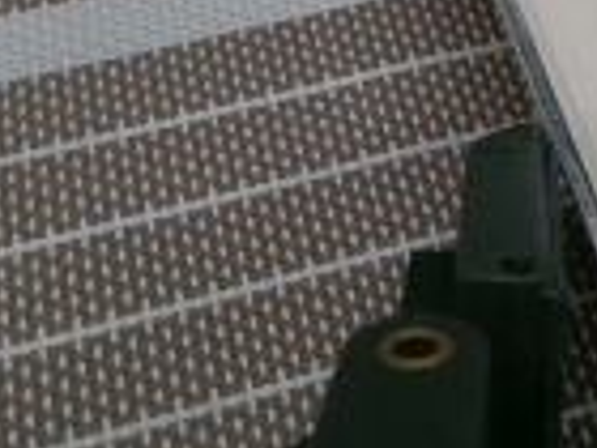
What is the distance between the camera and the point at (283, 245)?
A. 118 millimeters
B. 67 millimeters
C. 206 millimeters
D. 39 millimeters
A
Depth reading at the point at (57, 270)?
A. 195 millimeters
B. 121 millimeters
B
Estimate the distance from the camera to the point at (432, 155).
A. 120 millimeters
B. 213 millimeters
A
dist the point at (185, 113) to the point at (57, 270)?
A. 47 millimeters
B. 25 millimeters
B
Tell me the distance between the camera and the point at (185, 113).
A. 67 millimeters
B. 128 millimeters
B
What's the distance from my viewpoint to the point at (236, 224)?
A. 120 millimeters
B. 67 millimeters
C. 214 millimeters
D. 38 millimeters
A
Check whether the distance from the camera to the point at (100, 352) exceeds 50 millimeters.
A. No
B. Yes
B
